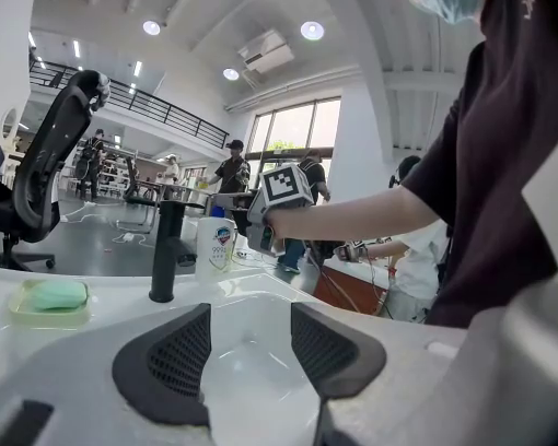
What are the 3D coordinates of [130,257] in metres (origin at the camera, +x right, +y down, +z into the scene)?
(-1.300, 0.312, 1.103)

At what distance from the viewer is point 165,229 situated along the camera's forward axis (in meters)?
0.223

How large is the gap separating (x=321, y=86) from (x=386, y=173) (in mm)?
3294

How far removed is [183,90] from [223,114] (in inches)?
75.70

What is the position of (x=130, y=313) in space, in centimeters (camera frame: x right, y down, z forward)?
(-21.9, 14.0, 17.1)

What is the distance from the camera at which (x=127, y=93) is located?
3017 millimetres

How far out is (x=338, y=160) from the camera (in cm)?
378.0

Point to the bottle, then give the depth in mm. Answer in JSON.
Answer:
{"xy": [221, 246], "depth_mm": 338}

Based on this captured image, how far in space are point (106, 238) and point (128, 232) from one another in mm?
446

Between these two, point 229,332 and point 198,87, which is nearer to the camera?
point 229,332

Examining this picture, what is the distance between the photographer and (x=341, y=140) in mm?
3763

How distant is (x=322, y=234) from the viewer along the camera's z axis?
0.947ft

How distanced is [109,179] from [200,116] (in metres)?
4.053

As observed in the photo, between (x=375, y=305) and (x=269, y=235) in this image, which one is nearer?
(x=269, y=235)

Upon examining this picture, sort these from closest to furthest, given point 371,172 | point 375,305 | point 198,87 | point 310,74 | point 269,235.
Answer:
point 269,235
point 375,305
point 371,172
point 310,74
point 198,87

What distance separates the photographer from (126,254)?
3.666 feet

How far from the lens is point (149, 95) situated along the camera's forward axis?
350.9cm

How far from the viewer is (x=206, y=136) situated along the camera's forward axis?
5.611 m
